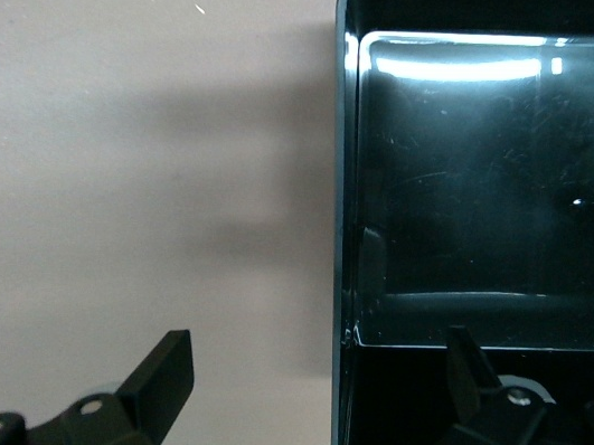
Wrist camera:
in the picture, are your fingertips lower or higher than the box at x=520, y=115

lower

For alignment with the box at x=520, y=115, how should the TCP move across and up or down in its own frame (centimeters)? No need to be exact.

12 cm to the right, then 9 cm up

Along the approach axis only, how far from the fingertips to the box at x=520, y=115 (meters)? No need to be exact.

around 0.12 m

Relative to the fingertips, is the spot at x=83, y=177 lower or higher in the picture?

higher

